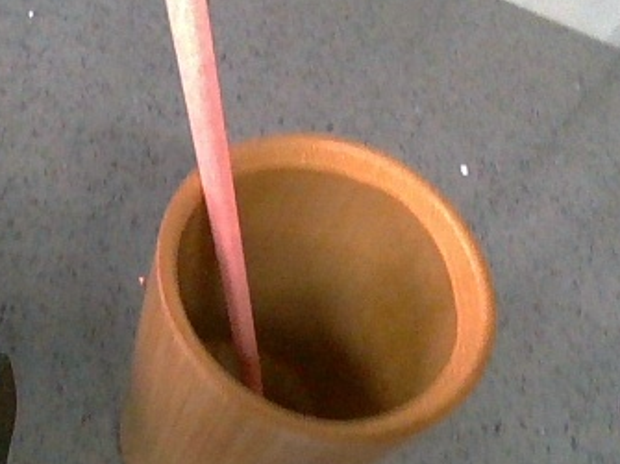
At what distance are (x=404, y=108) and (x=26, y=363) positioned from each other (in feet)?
0.769

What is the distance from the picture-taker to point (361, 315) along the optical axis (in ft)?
0.716

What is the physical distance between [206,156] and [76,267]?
0.160m

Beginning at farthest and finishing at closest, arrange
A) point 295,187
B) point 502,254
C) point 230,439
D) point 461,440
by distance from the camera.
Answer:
point 502,254 > point 461,440 > point 295,187 > point 230,439

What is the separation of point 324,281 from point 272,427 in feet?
0.270

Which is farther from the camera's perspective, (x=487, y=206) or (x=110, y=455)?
(x=487, y=206)

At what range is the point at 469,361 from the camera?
165 millimetres

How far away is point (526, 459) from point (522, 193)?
0.142 m

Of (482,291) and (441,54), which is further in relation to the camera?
(441,54)

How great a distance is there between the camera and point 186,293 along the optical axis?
17.7cm

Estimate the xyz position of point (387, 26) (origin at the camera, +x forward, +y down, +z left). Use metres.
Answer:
(0.431, -0.120, -0.045)

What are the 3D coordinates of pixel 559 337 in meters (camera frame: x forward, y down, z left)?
(0.342, 0.047, -0.111)

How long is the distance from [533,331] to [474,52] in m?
0.182

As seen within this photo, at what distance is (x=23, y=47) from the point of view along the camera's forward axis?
34.1 centimetres

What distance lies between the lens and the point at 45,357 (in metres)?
0.264

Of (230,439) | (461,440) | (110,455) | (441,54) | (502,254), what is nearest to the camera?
(230,439)

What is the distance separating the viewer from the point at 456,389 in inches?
6.30

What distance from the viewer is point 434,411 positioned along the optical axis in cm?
15.6

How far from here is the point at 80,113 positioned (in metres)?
0.329

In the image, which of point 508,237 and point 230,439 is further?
point 508,237

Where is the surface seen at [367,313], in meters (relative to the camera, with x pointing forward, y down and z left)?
(0.216, 0.023, -0.016)

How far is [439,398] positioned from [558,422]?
0.180m

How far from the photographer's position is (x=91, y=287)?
0.284 meters
